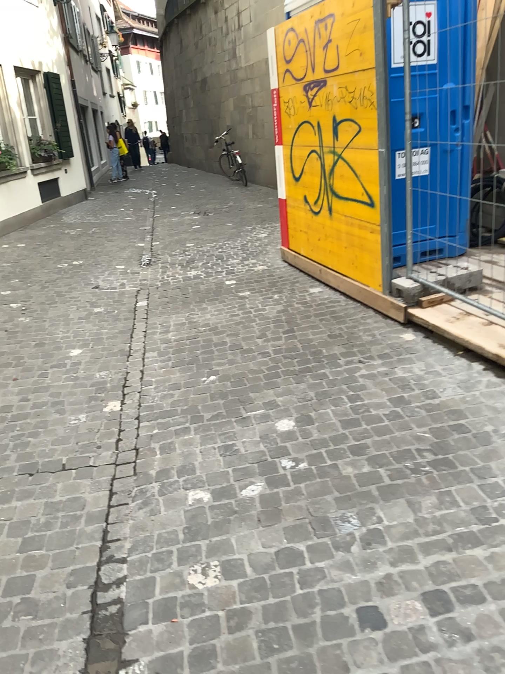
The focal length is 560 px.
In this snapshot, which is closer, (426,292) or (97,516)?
(97,516)

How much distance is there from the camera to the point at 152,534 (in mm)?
2174

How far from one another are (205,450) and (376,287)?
6.70 feet

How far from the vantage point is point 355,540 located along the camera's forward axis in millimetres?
2016

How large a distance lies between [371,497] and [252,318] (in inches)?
88.8

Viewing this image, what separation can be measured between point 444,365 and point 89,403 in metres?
2.06

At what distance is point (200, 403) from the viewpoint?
124 inches

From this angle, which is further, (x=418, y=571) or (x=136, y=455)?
(x=136, y=455)

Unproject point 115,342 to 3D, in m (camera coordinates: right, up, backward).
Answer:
(-0.99, -0.09, -4.09)

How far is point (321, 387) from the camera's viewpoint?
3141mm

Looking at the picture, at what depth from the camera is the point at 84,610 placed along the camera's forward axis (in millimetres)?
1860

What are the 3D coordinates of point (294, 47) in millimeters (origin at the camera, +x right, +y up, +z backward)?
(367, 2393, -4746)

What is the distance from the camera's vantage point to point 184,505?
232 cm

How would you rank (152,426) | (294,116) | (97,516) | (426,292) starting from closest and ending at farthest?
(97,516), (152,426), (426,292), (294,116)

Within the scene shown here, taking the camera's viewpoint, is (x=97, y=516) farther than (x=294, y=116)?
No

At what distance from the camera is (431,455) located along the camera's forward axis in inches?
95.9

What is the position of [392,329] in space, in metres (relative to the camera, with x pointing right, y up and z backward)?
(0.96, 0.00, -3.81)

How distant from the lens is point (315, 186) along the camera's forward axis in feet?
15.7

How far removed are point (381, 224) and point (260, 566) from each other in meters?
2.66

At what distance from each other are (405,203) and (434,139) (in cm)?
53

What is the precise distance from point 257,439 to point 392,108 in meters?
2.94

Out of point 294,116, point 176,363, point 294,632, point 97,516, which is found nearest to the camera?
point 294,632

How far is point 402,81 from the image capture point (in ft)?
13.9
